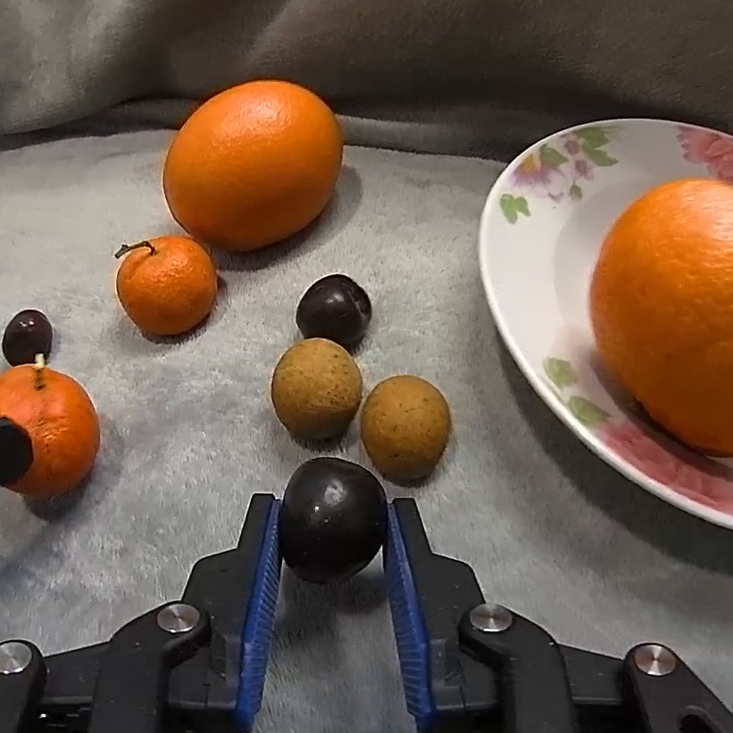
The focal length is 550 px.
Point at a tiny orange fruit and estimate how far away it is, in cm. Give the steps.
Pixel: (165, 284)
Endpoints: (155, 238), (178, 333)
Span in pixels = sqrt((178 - 155)**2 + (333 - 238)**2) = 98 px
Physical span ~ 3.5 cm
Depth = focal length * physical span / span in pixels = 550 * 3.5 / 98 = 19.6 cm
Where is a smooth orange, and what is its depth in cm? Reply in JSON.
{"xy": [254, 162], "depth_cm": 17.8}
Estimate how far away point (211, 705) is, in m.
0.065
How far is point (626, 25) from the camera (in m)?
0.158
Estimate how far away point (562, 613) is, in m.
0.117
